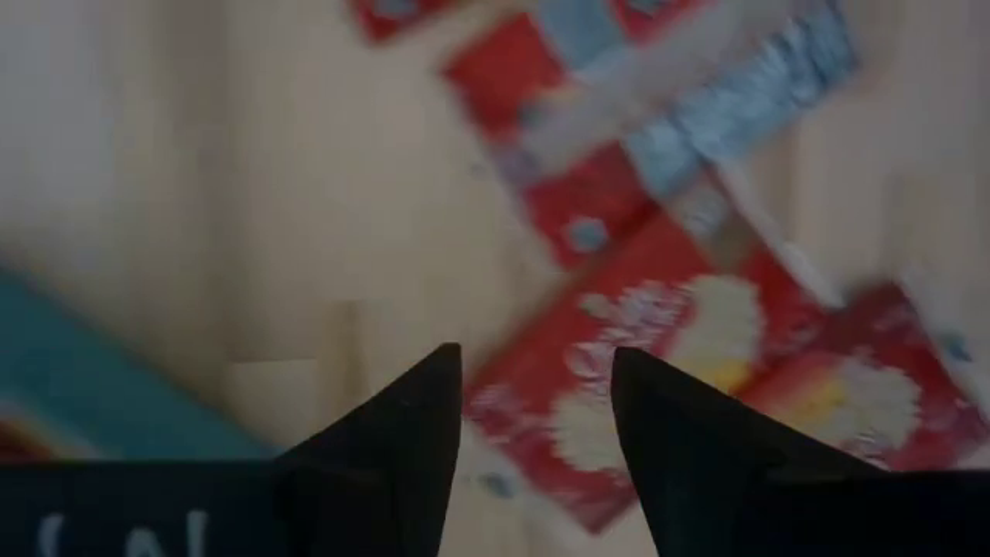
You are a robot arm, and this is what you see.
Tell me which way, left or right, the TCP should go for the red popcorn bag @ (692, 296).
Right
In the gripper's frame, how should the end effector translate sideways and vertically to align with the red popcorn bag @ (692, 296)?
3.0in to the right, then 1.1in down
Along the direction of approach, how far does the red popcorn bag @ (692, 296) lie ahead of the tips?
4.5in
